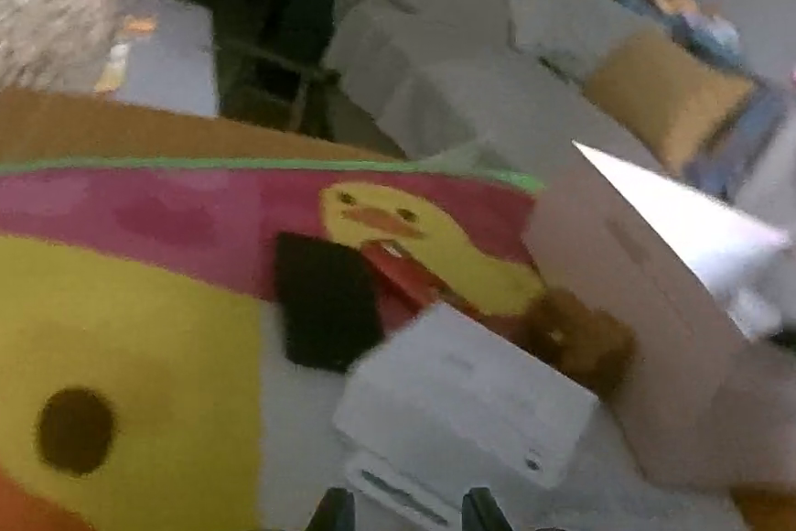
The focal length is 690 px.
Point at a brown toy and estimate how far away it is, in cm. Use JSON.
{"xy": [584, 343], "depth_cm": 28.0}
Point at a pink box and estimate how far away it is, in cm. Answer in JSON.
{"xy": [715, 410], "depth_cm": 23.4}
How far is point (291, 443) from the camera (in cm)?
20.4
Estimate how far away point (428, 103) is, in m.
1.246
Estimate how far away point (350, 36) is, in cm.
178.5
